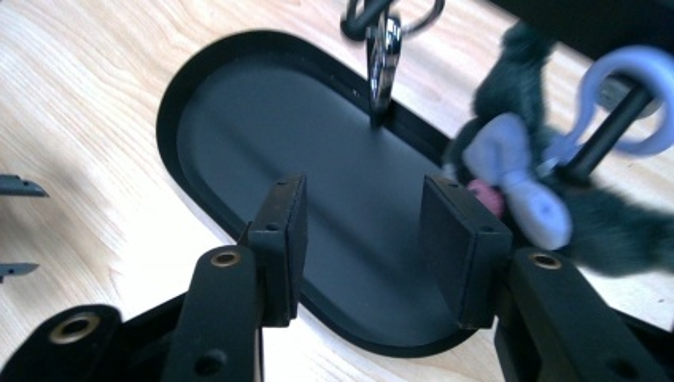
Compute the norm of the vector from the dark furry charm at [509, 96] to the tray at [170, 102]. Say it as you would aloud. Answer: Two hundred fifty-six millimetres
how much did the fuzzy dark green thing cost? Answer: i can't tell its price from a photo.
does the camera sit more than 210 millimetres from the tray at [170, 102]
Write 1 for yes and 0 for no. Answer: 1
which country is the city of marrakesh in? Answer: marrakesh is in morocco.
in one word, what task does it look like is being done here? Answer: hanging
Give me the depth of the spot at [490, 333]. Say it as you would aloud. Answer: Two hundred thirty-seven millimetres
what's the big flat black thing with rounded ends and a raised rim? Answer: an oval tray
